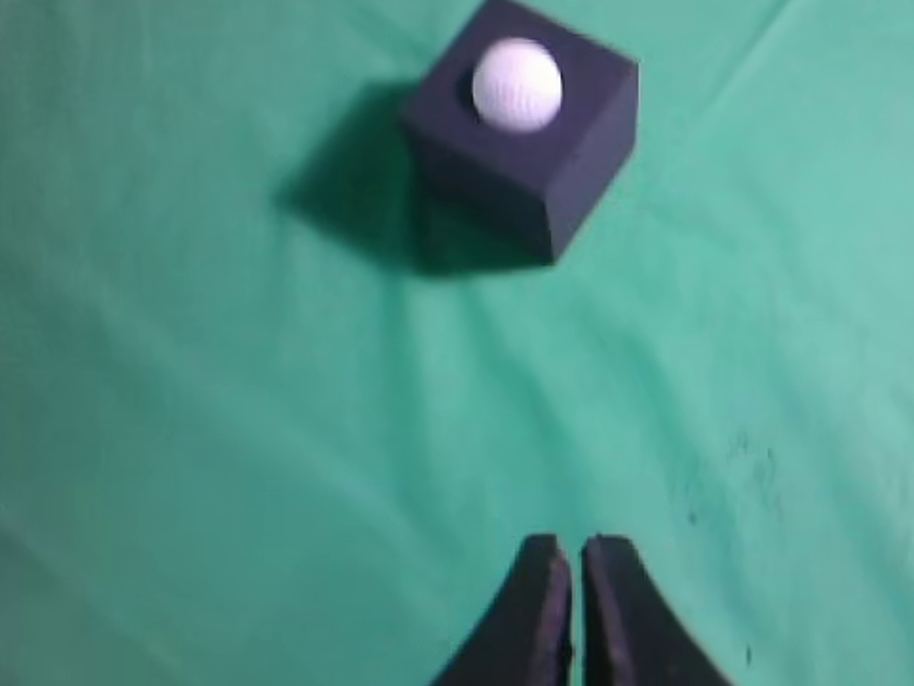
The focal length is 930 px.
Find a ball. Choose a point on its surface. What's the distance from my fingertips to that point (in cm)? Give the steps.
Where the fingertips would meet: pixel (567, 528), depth ≈ 12.1 cm
Ball: pixel (517, 82), depth ≈ 41.7 cm
Ahead = object depth − fingertip depth = 41.7 − 12.1 = 29.6 cm
Right of the fingertips ≈ -2.5 cm
Down from the fingertips ≈ -13.7 cm
Straight-line distance = √(ahead² + right² + down²) = √(29.6² + (-2.5)² + (-13.7)²) = 32.7 cm
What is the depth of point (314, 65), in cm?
52.8
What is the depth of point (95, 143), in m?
0.515
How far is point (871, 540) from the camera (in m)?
0.437
